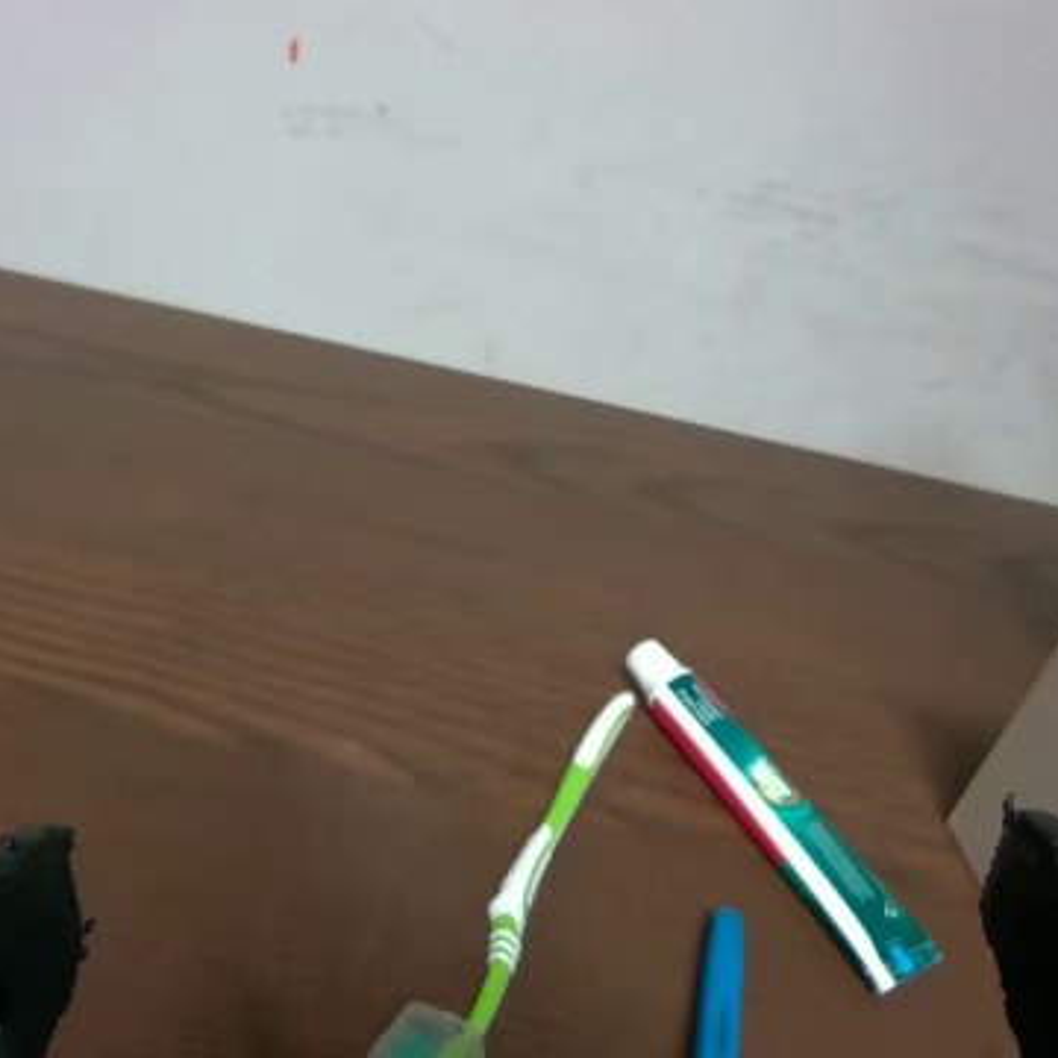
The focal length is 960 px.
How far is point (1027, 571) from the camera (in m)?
0.538
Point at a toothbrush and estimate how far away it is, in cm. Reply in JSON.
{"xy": [512, 906], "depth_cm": 27.7}
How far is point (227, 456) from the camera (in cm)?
47.5
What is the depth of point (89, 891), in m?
0.264
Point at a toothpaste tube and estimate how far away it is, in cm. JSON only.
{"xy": [891, 950], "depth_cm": 28.9}
